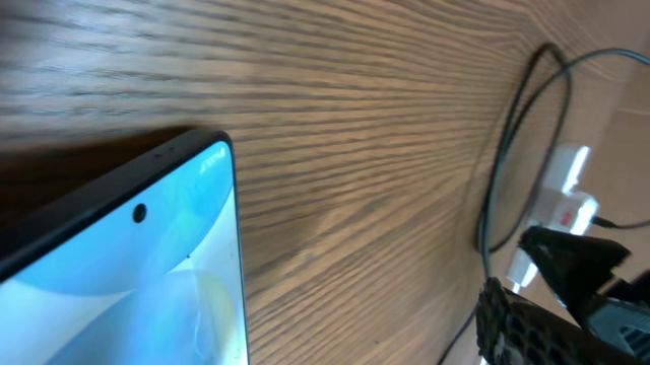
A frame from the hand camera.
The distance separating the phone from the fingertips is 0.052 m.
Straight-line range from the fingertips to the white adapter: 0.425 m.
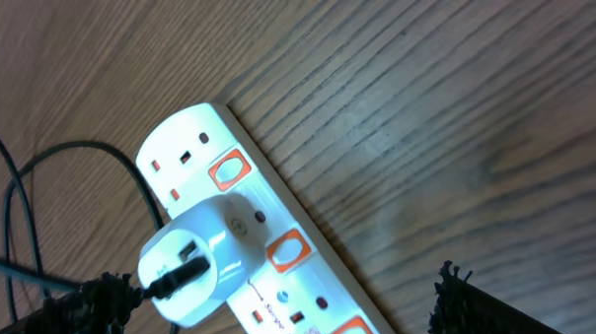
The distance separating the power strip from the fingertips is 0.081 m.
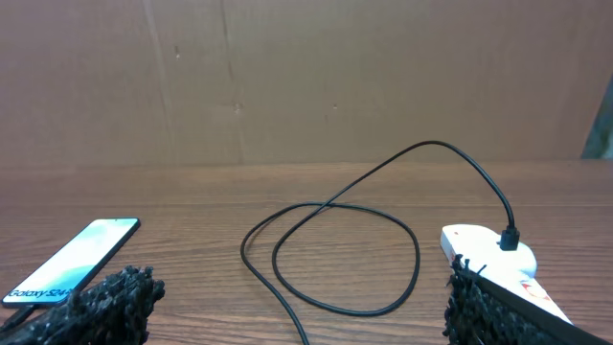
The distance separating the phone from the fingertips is 0.407 m.
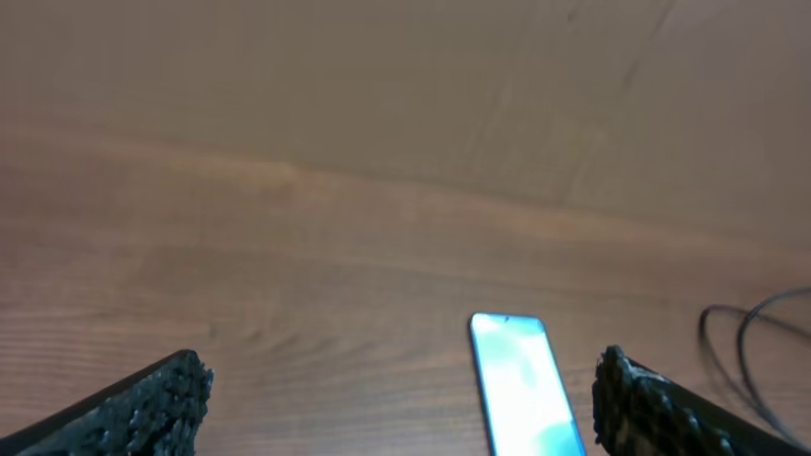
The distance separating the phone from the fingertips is 0.288 m.
